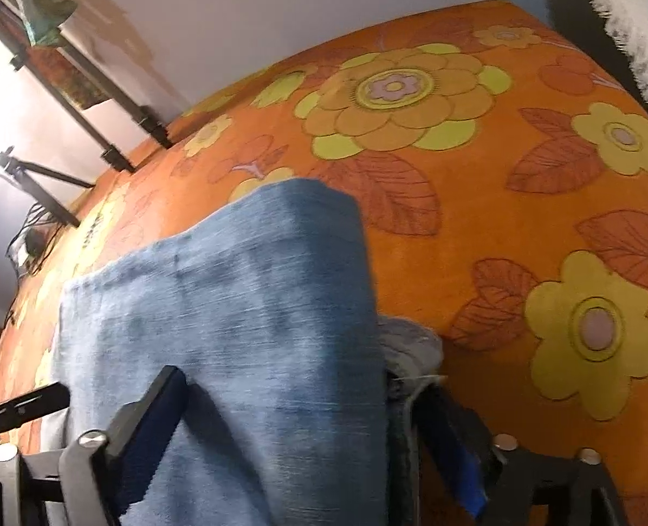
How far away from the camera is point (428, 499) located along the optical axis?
0.297 feet

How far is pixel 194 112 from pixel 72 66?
0.661 ft

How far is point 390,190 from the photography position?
0.174 meters

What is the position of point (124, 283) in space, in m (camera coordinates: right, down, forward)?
(-0.101, 0.009, 0.146)

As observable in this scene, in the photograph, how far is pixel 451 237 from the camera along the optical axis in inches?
5.66

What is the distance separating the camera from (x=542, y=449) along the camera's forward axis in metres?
0.083

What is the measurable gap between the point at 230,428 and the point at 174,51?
0.458 meters

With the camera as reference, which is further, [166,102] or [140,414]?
[166,102]

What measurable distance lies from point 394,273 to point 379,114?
12.9cm

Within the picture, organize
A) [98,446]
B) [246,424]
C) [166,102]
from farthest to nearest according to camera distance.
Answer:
[166,102]
[246,424]
[98,446]

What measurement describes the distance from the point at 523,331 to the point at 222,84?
45.4 cm

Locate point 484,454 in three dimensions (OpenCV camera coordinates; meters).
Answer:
(0.039, 0.044, 0.062)

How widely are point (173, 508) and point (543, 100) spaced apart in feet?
0.923

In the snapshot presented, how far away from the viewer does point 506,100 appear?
0.173 metres

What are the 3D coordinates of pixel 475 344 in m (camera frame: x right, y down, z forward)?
(0.059, 0.030, 0.115)

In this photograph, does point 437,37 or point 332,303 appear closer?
point 332,303

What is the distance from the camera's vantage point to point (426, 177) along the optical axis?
0.168 meters

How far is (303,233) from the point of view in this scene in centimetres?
9.3

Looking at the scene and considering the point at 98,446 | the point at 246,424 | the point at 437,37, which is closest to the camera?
the point at 98,446

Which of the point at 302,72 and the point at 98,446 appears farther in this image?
the point at 302,72

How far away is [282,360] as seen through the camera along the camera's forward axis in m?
0.083

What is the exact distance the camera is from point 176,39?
0.330m

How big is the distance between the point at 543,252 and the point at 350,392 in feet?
0.348
